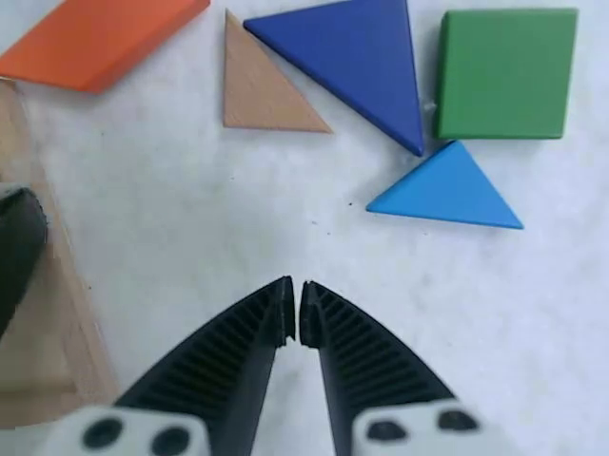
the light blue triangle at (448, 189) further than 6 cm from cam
Yep.
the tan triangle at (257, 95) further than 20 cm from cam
Nope.
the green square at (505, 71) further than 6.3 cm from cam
Yep.
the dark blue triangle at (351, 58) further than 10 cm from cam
Yep.
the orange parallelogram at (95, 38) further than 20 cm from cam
Nope.
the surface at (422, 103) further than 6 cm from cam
Yep.
